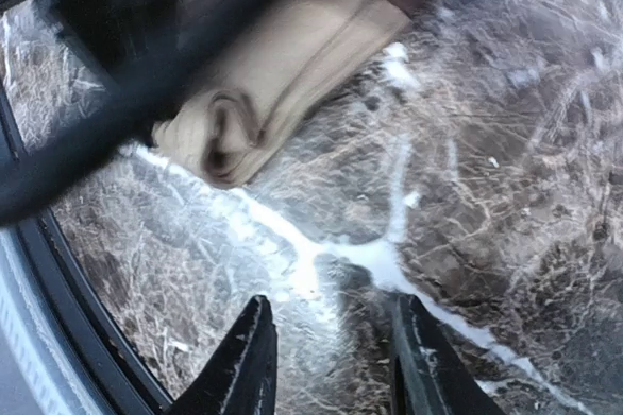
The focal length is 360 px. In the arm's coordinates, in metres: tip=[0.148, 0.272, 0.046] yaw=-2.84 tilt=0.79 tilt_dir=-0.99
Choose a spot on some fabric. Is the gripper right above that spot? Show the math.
Fabric: pixel (348, 6)
Spot straight below the gripper: (367, 294)
Offset right in the picture ≈ -0.004 m
Offset up in the picture ≈ 0.108 m
Picture right, in the arm's axes = (cos(yaw), sin(yaw)) = (cos(-2.84), sin(-2.84)) = (-0.955, -0.297)
Picture up, in the arm's axes = (-sin(yaw), cos(yaw)) = (0.297, -0.955)
Move = offset right × picture right + offset up × picture up = -0.004 × (-0.955, -0.297) + 0.108 × (0.297, -0.955) = (0.036, -0.102) m
New position = tip + move = (0.148, 0.272) + (0.036, -0.102) = (0.184, 0.170) m
Distance to move = √(0.036² + (-0.102)²) = 0.108 m
Lined up (within 0.02 m)? 0.108 ≥ 0.02, so no
